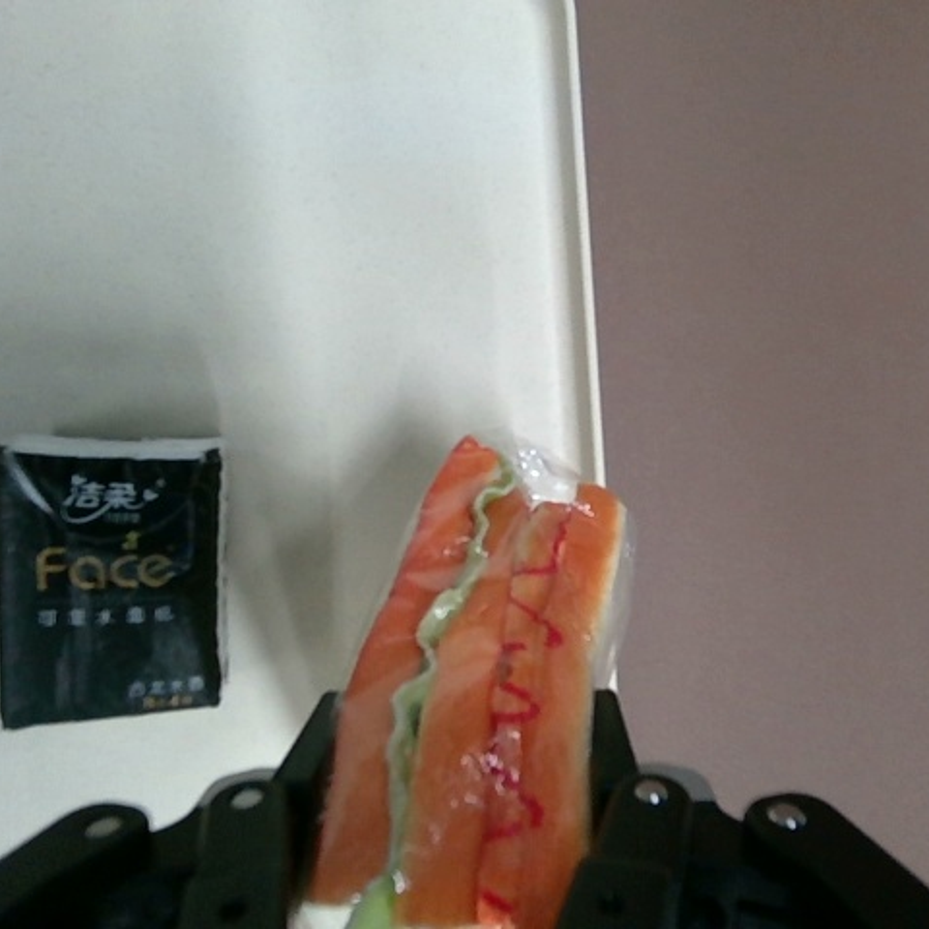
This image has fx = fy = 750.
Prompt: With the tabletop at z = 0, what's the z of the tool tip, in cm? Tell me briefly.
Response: I'd estimate 9.5 centimeters.

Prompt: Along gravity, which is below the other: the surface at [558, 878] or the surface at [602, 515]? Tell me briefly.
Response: It's the surface at [602, 515].

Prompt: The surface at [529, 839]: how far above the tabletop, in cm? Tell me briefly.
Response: Its height is 13.1 centimeters.

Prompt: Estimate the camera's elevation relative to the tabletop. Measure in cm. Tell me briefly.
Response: The camera is at 24.1 centimeters.

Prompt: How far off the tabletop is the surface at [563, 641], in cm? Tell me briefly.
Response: It's 10.3 centimeters up.

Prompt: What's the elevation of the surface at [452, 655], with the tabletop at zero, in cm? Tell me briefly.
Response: Its height is 10.0 centimeters.

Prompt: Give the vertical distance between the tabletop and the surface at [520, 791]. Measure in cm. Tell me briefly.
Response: It's 12.4 centimeters up.

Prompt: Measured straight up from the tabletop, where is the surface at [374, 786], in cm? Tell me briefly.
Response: It's 11.4 centimeters up.

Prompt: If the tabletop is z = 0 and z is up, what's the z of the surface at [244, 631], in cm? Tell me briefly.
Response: Its height is 0.0 centimeters.

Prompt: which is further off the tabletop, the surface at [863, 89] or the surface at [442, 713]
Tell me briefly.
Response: The surface at [442, 713] is higher.

